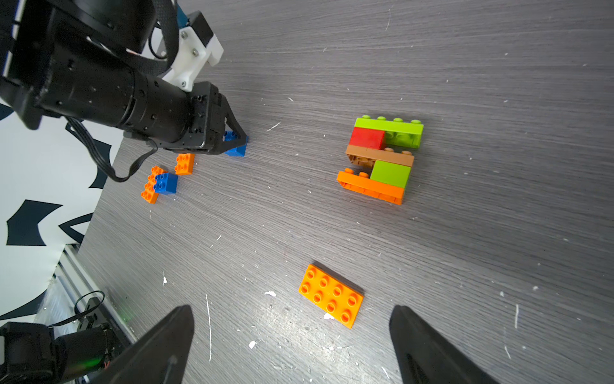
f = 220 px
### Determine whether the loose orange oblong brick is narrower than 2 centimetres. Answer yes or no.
no

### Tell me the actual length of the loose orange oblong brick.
My estimate is 6.4 centimetres.

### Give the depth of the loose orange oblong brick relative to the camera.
Depth: 22.6 centimetres.

